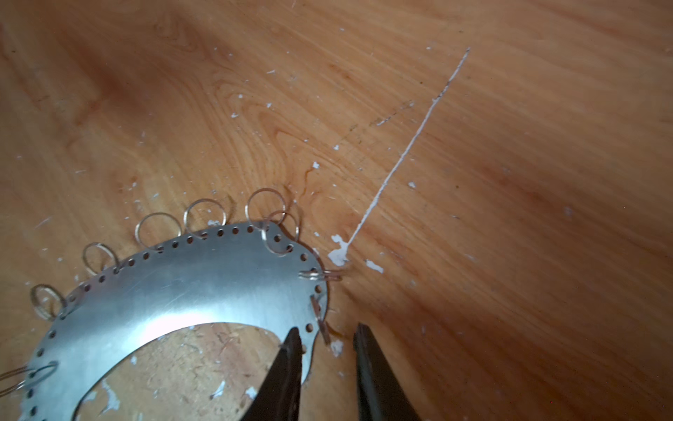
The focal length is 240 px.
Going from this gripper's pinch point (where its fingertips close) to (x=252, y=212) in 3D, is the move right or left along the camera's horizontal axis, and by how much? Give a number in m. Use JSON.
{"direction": "left", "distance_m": 0.048}

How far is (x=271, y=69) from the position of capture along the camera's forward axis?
197mm

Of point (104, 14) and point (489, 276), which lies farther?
point (104, 14)

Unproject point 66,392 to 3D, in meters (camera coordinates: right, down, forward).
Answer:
(-0.142, 0.096, 0.128)

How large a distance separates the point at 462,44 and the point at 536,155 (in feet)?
0.323

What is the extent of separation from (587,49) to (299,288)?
9.88 inches

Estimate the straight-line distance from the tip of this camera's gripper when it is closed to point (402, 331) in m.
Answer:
0.048

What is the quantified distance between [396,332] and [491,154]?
116mm

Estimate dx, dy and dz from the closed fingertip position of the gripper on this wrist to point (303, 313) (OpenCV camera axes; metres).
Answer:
(-0.012, 0.005, 0.033)

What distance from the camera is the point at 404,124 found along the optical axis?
0.536 feet

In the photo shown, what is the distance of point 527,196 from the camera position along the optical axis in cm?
13.6

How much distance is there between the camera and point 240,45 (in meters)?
0.212

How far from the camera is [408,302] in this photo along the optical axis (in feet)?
0.409

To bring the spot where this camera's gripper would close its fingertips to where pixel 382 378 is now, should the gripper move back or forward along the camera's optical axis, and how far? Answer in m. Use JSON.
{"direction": "back", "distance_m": 0.028}

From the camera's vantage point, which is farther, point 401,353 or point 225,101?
point 225,101

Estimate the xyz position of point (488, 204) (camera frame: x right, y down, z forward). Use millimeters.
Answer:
(93, 1, 137)

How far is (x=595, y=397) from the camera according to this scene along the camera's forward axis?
103mm

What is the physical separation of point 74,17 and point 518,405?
0.486 metres

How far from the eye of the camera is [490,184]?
0.142 meters

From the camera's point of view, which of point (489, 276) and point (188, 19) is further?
point (188, 19)

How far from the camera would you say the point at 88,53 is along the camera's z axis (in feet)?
0.770

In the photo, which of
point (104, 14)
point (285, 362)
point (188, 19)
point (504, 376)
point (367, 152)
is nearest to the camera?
point (285, 362)

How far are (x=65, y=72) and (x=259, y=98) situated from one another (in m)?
0.208

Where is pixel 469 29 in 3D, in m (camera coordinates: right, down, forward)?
(0.113, -0.129, 0.187)

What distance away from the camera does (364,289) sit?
12.9cm

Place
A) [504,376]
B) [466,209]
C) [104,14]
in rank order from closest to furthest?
[504,376] < [466,209] < [104,14]

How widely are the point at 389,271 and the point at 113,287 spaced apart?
0.545 ft
